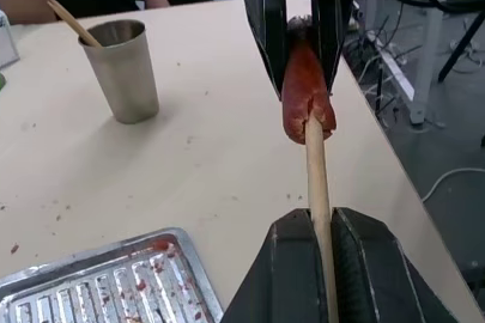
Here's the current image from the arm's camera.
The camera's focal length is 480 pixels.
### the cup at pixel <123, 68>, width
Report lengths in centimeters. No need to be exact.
roughly 5 centimeters

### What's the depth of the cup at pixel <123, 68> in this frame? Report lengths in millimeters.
447 millimeters or so.

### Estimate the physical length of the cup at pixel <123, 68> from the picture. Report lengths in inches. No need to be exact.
It measures roughly 4 inches.

